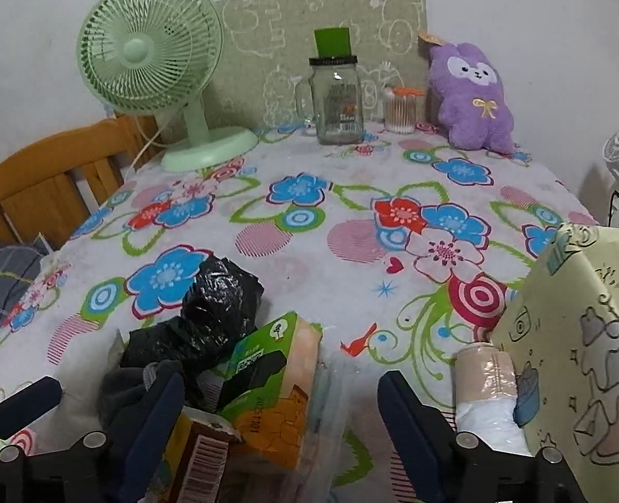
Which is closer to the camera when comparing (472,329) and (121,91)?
(472,329)

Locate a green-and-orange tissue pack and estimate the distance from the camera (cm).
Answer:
[277,382], 12.4 cm

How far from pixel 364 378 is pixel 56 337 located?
26.2 centimetres

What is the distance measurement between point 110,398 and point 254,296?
10.5 cm

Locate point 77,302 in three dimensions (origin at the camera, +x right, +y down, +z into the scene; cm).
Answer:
(-22.5, 4.3, 25.0)

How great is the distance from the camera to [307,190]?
0.360 m

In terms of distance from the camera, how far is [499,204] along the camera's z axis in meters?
0.312

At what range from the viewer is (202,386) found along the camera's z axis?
17.4 centimetres

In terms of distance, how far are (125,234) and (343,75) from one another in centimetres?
36.2

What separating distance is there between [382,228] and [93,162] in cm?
68.8

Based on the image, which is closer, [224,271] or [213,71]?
[224,271]

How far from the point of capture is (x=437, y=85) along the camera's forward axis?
1.501ft

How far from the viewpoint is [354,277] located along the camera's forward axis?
0.788 ft

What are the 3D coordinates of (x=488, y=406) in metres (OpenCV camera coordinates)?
(0.095, 0.075, 0.132)

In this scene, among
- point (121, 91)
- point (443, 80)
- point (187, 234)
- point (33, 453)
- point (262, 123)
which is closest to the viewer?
point (33, 453)

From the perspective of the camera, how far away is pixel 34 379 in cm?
17.6

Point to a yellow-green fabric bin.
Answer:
(605,378)

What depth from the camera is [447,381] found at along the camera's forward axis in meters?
0.164

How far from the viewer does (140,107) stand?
1.258ft
